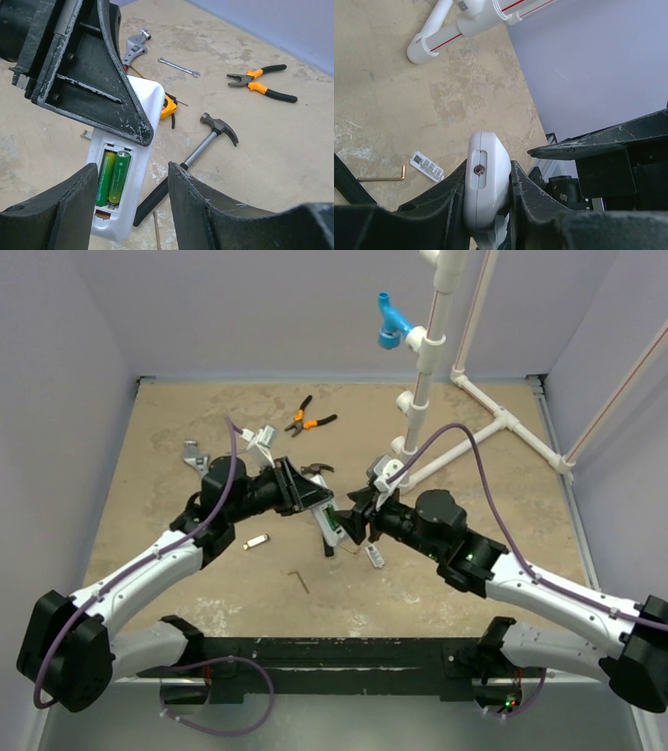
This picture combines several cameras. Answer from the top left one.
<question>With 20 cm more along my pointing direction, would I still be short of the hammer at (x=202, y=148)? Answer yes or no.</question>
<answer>No</answer>
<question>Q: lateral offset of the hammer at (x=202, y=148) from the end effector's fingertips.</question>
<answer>About 12 cm to the right, I think.</answer>
